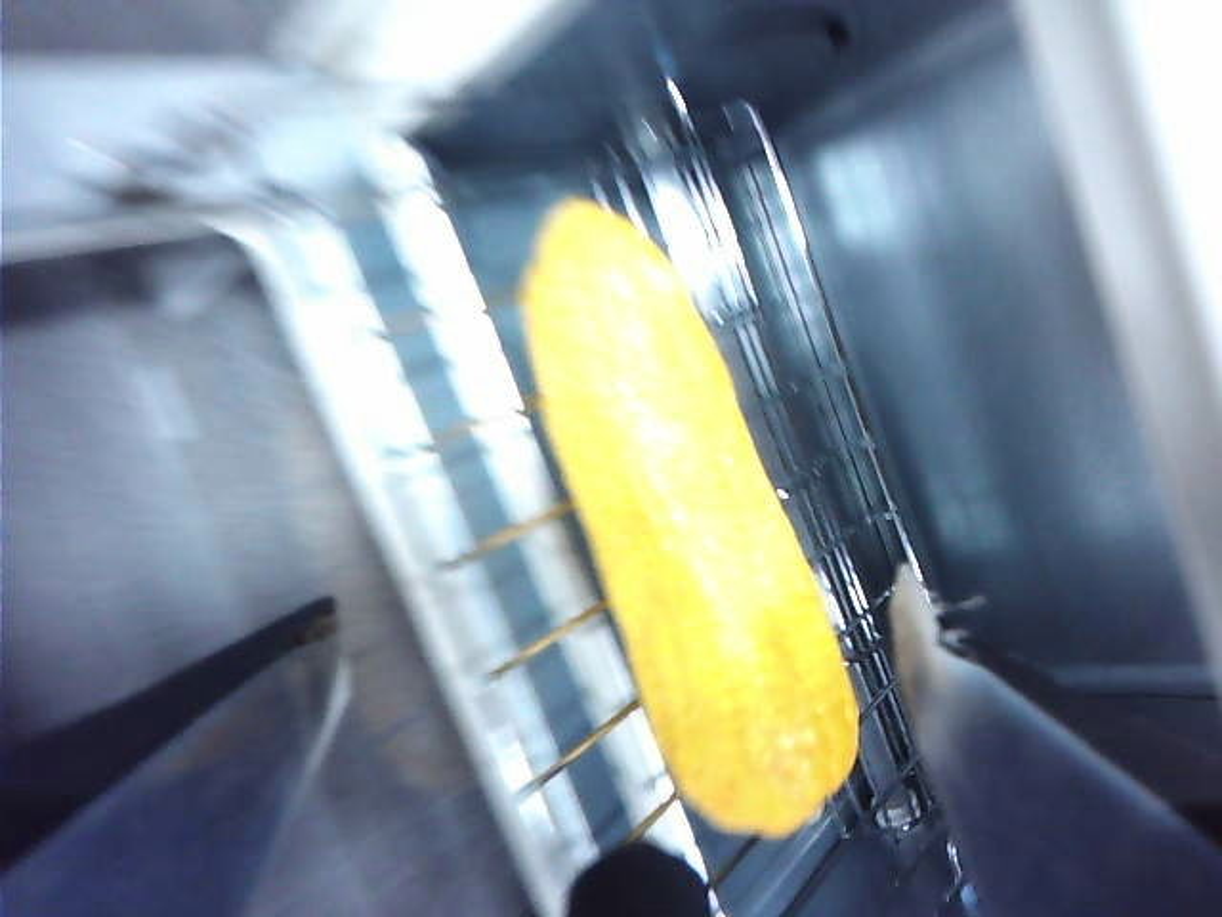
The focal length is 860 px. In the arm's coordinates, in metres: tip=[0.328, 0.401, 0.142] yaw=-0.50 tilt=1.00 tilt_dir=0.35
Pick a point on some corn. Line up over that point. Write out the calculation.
Corn: pixel (676, 574)
Spot straight below the gripper: (625, 622)
Gap right in the picture ≈ 0.034 m
Gap up in the picture ≈ 0.014 m
Picture right, in the arm's axes = (cos(yaw), sin(yaw)) = (cos(-0.50), sin(-0.50)) = (0.878, -0.479)
Picture up, in the arm's axes = (-sin(yaw), cos(yaw)) = (0.479, 0.878)
Move = gap right · picture right + gap up · picture up = 0.034 · (0.878, -0.479) + 0.014 · (0.479, 0.878) = (0.037, -0.004) m
Goal = tip + move = (0.328, 0.401) + (0.037, -0.004) = (0.365, 0.397) m
Distance to move = √(0.037² + (-0.004)²) = 0.037 m
Lined up already (within 0.02 m)? 0.037 ≥ 0.02, so no
